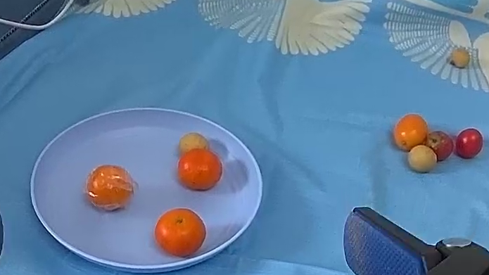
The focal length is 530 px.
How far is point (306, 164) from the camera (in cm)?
48.5
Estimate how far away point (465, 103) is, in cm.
56.1
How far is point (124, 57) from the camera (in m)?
0.642
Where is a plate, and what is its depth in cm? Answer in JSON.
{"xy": [134, 138], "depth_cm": 50.6}
